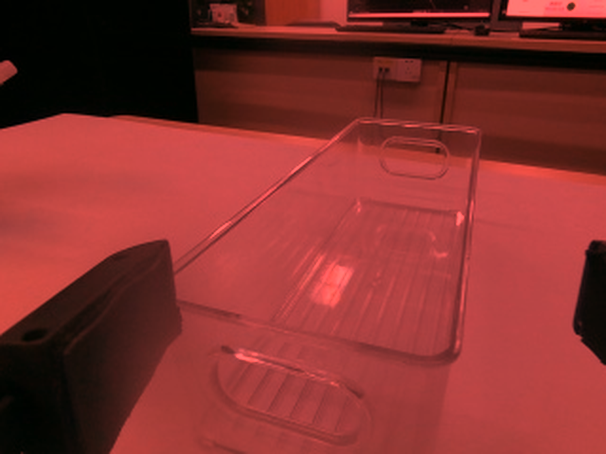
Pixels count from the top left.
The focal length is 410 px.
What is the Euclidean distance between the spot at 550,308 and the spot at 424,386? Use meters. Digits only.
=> 0.160
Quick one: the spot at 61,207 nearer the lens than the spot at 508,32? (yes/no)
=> yes
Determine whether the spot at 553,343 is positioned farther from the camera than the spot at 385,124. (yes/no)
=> no
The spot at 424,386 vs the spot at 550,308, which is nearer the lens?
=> spot at 424,386
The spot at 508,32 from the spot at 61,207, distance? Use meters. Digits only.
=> 1.646
